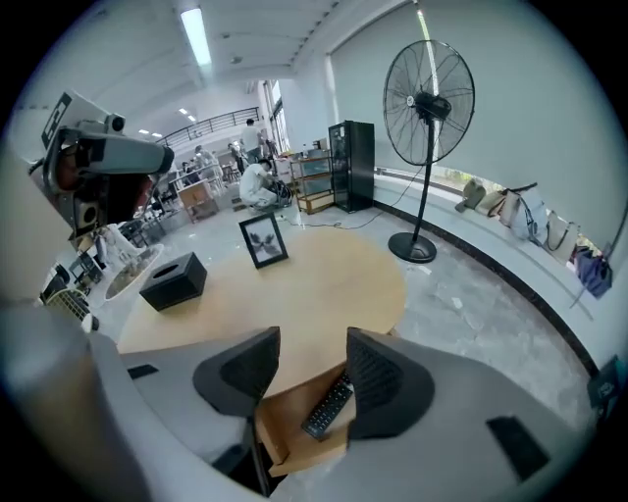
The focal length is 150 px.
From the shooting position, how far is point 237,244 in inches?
61.62

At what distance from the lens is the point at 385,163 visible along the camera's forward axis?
1.666 meters

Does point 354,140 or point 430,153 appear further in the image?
point 354,140

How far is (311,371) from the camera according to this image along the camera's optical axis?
0.724 feet

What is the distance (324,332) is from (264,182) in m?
2.333

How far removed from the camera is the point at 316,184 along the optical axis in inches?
97.41

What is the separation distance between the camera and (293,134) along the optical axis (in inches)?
129.14

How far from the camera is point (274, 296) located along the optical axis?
0.367m

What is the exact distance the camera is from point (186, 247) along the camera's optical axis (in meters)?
1.761

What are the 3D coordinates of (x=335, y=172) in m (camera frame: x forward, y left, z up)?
(1.755, -0.271, 1.068)

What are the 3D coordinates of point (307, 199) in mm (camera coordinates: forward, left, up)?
(1881, 86, 728)

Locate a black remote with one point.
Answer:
(329, 406)

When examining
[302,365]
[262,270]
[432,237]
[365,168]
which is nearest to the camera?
[302,365]

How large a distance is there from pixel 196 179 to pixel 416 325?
446.1 cm

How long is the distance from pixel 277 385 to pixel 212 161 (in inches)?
176.01

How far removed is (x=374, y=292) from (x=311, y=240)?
30.5cm

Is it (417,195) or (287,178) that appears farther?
(287,178)

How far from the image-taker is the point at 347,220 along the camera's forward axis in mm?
1689
